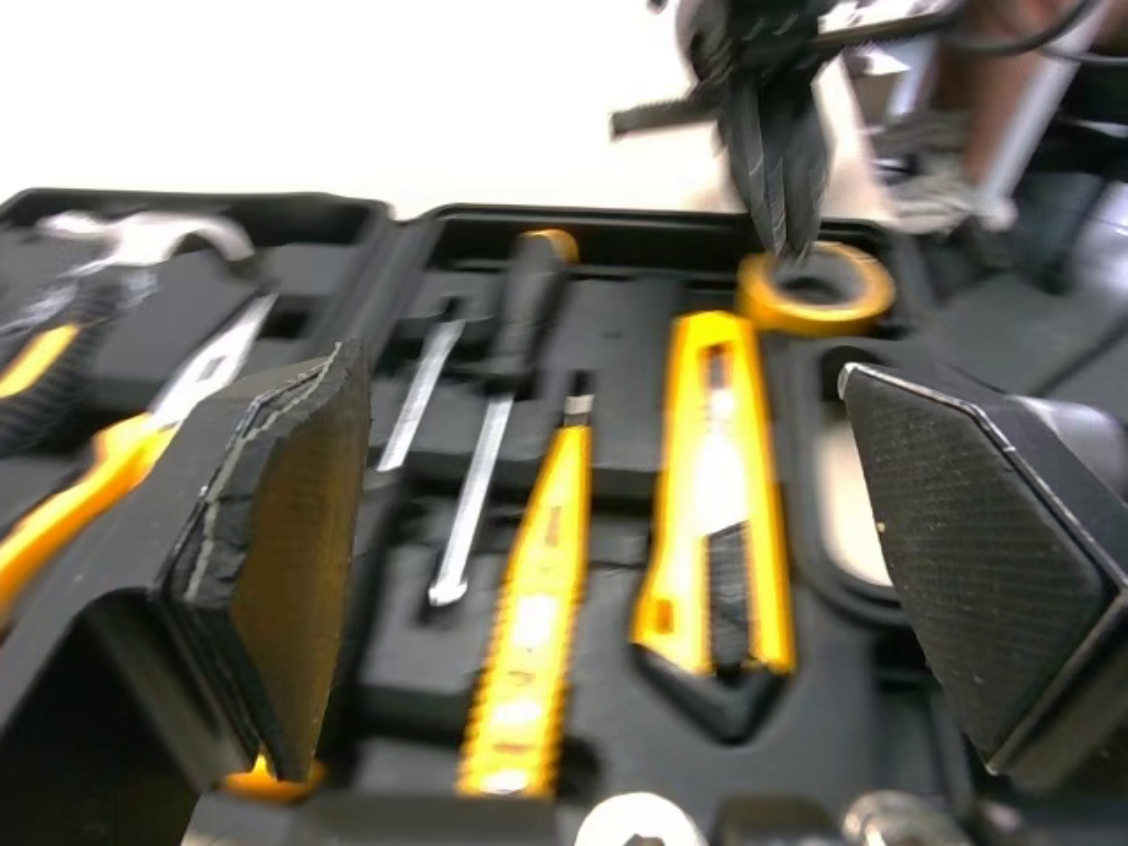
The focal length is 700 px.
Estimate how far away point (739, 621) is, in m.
0.169
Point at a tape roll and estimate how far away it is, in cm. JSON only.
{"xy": [832, 291], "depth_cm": 24.3}
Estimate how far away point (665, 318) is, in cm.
25.0
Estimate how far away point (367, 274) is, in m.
0.267
